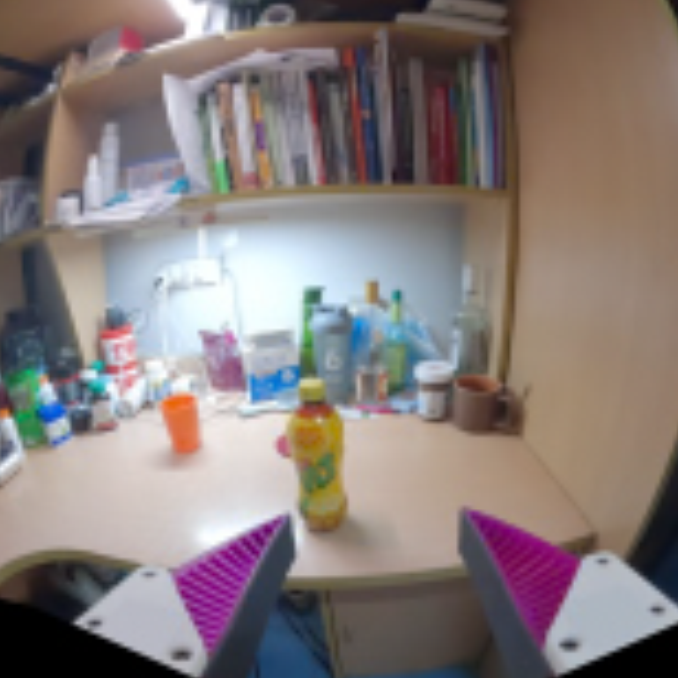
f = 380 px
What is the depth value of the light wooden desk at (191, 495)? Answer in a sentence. In this image, the depth of the light wooden desk at (191, 495) is roughly 0.548 m.
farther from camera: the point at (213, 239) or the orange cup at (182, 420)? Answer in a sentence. Of the two, the point at (213, 239) and the orange cup at (182, 420), the farther is the point at (213, 239).
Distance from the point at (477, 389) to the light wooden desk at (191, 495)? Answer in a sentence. The distance separating the light wooden desk at (191, 495) and the point at (477, 389) is roughly 0.591 m.
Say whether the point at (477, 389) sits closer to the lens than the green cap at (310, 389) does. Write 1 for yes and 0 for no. 0
